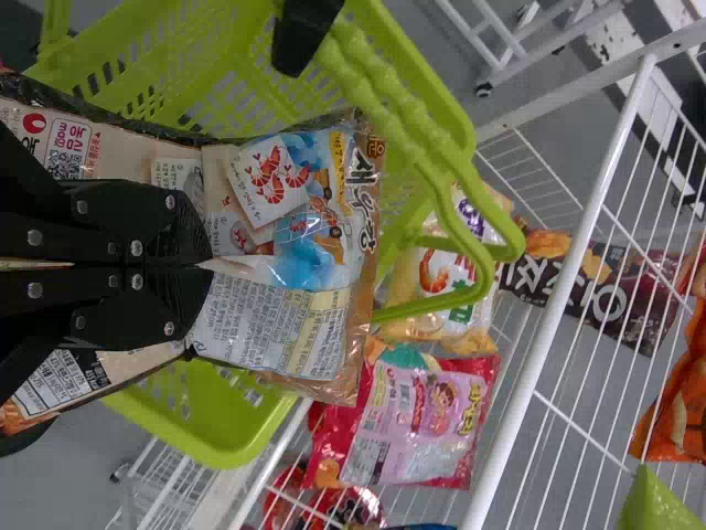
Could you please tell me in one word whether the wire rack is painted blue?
No, white.

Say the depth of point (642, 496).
30.4 cm

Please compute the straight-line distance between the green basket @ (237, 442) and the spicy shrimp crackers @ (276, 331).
16.1 cm

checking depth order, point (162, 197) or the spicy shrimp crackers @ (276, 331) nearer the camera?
Point (162, 197)

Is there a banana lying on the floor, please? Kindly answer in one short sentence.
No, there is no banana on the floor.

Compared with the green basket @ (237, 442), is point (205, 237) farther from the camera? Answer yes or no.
No

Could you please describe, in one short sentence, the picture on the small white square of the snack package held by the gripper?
It shows orange-red shrimp on a white background.

